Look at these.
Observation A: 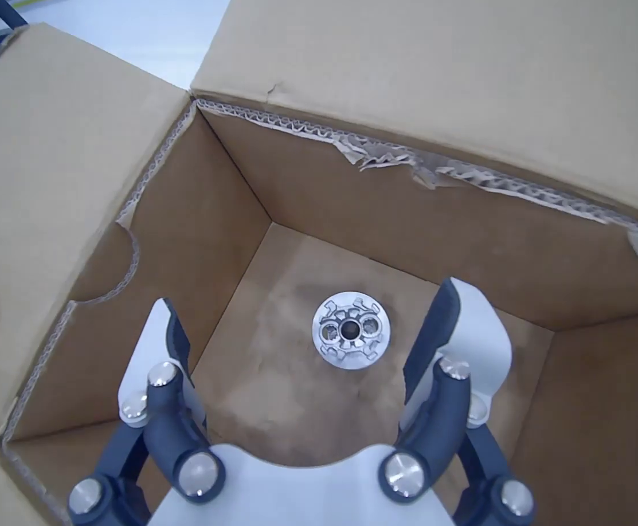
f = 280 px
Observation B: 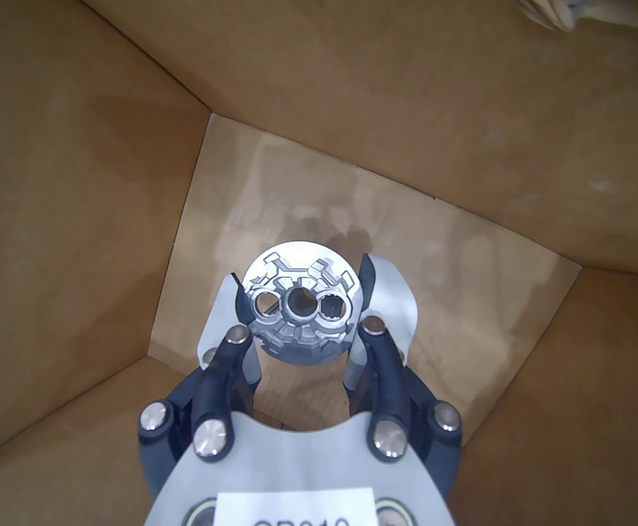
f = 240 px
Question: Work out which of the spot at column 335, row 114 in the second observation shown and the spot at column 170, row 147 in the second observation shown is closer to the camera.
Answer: the spot at column 335, row 114 in the second observation shown

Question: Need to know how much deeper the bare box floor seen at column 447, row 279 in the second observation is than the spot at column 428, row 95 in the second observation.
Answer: 101 mm

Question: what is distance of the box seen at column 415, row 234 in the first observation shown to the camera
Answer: 191 mm

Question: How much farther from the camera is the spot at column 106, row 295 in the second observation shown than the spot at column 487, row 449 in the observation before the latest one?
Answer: 79 mm

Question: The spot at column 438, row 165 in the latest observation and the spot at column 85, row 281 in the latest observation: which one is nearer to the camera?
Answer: the spot at column 438, row 165 in the latest observation

